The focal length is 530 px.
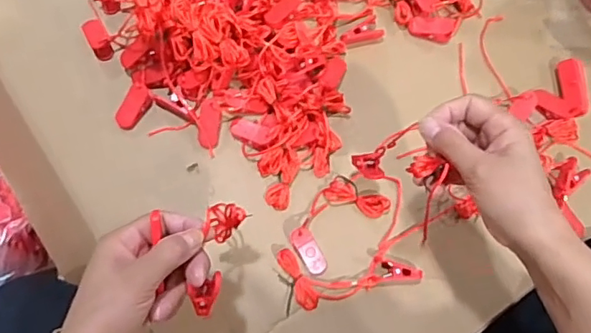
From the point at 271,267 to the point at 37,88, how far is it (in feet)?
1.02

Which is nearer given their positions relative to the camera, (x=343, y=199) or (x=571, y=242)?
(x=571, y=242)

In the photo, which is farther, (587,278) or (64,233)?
(64,233)

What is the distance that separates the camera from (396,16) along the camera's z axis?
0.61m

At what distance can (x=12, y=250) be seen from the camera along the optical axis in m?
0.63

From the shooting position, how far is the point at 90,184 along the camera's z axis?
543 millimetres

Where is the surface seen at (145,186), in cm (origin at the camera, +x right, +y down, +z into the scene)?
(-15.6, 2.1, 54.9)

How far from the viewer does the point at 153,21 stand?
0.51 meters

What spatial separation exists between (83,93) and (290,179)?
9.53 inches

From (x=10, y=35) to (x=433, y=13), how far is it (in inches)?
18.35

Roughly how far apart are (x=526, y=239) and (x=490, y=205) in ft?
0.11

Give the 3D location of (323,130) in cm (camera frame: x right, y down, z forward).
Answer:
(2.8, -3.6, 54.6)

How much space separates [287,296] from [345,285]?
57 millimetres

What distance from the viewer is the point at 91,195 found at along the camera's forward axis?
0.54m

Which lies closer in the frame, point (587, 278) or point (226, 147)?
point (587, 278)

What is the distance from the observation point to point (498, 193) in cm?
36.4

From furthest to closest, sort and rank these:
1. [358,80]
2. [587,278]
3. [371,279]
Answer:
[358,80] > [371,279] > [587,278]

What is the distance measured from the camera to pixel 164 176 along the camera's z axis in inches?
21.75

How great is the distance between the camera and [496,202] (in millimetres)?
365

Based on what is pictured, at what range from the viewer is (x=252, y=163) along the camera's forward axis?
55.6 cm

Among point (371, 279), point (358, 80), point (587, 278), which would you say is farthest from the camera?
point (358, 80)

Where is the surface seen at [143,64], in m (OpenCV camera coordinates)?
(-0.160, -0.108, 0.559)

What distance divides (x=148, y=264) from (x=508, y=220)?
242 millimetres
